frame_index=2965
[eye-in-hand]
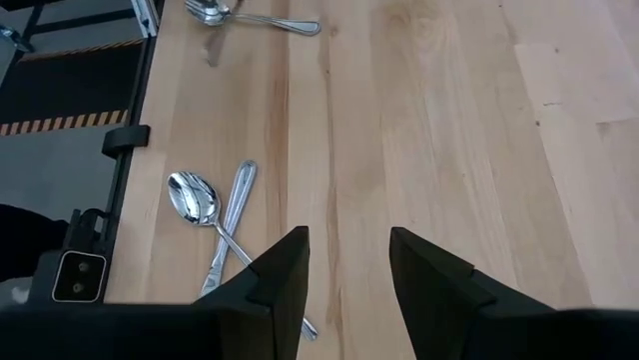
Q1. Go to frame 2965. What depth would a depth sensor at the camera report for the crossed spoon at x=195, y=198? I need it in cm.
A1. around 30.4 centimetres

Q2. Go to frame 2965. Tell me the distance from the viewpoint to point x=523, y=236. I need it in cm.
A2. around 26.1 centimetres

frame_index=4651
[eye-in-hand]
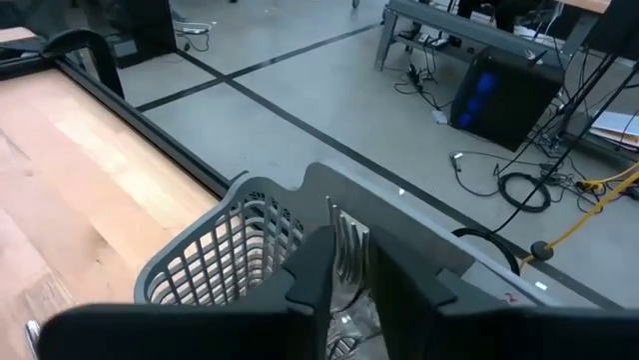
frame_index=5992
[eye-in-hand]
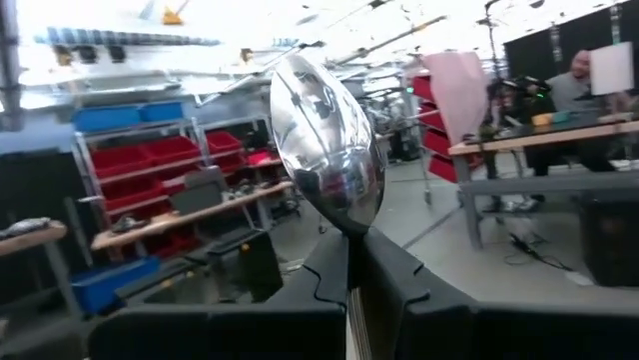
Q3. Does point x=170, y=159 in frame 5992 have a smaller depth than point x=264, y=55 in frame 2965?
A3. no

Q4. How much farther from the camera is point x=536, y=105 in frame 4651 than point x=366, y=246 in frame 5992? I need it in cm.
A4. 184.2 centimetres

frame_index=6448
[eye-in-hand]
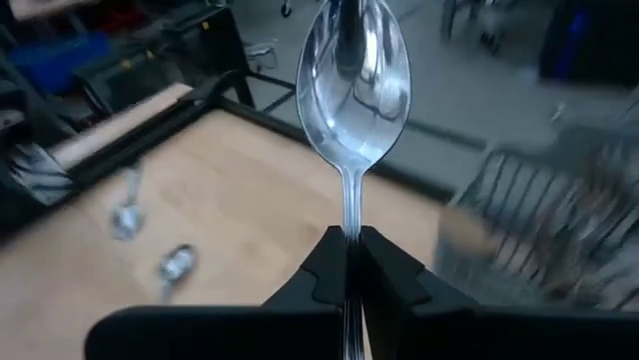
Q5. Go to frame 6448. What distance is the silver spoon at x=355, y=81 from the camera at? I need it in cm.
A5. around 11.0 centimetres

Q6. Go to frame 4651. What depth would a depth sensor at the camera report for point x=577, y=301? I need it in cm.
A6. around 137.5 centimetres

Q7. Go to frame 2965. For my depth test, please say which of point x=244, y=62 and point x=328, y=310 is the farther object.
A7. point x=244, y=62

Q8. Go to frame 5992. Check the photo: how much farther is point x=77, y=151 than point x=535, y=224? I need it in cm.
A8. around 51.9 centimetres

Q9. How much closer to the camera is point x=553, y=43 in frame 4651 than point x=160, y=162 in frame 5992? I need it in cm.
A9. 143.7 centimetres

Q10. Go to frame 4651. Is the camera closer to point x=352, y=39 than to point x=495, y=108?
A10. no

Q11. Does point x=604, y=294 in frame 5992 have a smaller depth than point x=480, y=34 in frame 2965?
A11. no

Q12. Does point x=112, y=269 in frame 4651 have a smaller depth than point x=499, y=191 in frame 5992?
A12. yes

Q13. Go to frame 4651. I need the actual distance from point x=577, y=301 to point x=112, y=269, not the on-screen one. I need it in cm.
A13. around 174.6 centimetres

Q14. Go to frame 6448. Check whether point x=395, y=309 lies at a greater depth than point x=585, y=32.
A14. no

